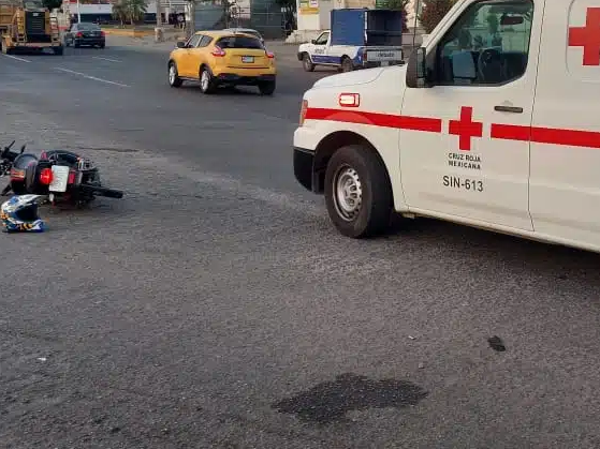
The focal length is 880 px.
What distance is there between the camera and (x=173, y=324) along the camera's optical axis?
5477mm

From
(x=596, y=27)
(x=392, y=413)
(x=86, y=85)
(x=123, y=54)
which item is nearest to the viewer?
(x=392, y=413)

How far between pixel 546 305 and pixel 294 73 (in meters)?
26.8

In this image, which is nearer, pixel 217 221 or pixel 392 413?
pixel 392 413

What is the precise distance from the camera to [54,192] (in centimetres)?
841

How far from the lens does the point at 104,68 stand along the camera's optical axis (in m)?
33.4

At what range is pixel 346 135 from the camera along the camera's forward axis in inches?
289

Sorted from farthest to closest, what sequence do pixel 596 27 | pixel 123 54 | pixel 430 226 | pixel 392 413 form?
pixel 123 54 → pixel 430 226 → pixel 596 27 → pixel 392 413

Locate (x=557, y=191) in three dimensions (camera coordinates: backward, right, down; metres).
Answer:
(-5.64, 1.70, -0.21)

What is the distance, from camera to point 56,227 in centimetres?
802

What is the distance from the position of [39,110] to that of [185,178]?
855 cm

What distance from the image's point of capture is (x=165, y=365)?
4828mm

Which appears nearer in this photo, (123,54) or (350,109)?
(350,109)

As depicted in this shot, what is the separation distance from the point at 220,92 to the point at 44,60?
18.3 metres

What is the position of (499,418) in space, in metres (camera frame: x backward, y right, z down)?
(-4.06, 0.92, 0.90)

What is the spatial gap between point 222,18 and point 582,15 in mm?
56596

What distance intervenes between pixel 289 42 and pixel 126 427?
47.5m

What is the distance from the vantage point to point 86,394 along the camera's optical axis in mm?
4501

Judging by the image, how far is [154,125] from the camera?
51.4 feet

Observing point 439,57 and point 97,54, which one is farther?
point 97,54

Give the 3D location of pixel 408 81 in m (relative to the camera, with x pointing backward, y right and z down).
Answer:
(-6.48, 0.81, -1.07)

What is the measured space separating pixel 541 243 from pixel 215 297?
9.05 feet

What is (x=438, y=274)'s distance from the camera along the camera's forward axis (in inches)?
249
